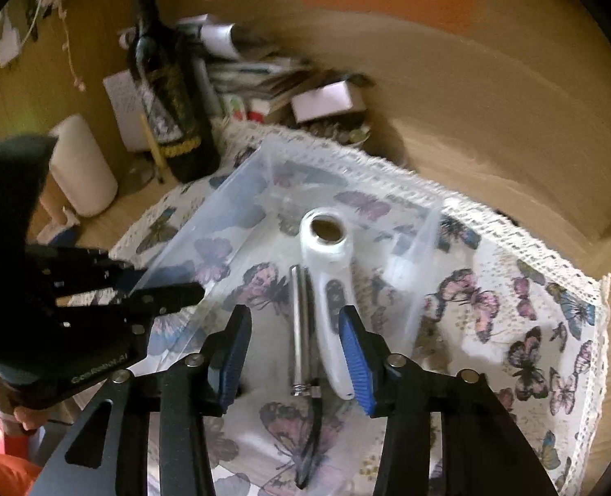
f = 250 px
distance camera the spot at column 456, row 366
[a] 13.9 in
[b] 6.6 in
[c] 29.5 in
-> [b] 6.6 in
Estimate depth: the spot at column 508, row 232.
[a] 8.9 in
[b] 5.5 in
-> [a] 8.9 in
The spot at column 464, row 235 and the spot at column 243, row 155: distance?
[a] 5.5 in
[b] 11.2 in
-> [b] 11.2 in
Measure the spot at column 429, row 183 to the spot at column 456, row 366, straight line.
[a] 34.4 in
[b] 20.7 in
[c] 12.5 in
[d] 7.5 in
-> [d] 7.5 in
